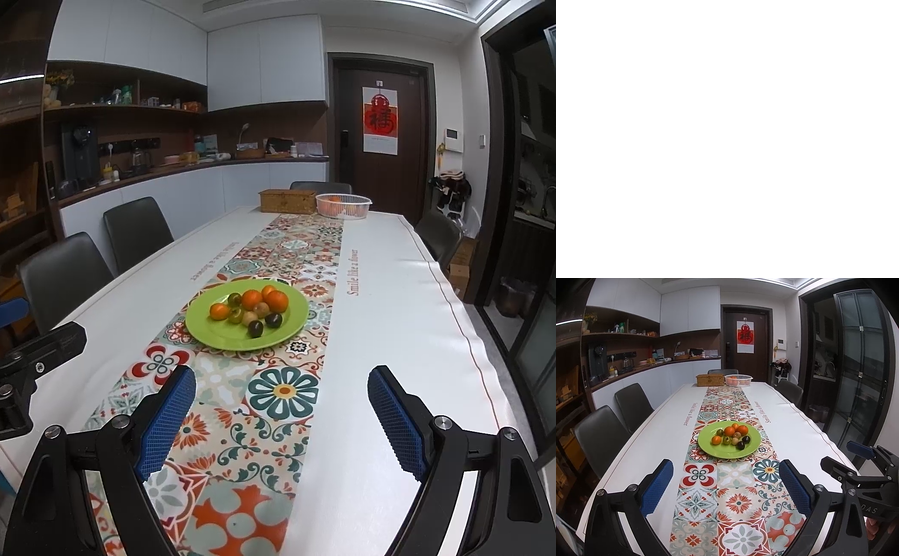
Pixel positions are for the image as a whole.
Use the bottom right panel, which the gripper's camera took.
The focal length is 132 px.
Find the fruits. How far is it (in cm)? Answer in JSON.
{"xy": [727, 440], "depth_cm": 43.2}
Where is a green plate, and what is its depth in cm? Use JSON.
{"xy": [706, 446], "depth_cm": 41.8}
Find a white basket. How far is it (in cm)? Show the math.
Location: (738, 380)
Endpoints: (725, 380), (751, 380)
Apparent size = 751 - 725 = 26 px
Physical size ~ 23.6 cm
Distance = focal length * physical size / apparent size = 132 * 23.6 / 26 = 119.8 cm
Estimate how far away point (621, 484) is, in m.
0.27
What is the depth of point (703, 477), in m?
0.33
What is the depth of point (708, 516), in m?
0.23
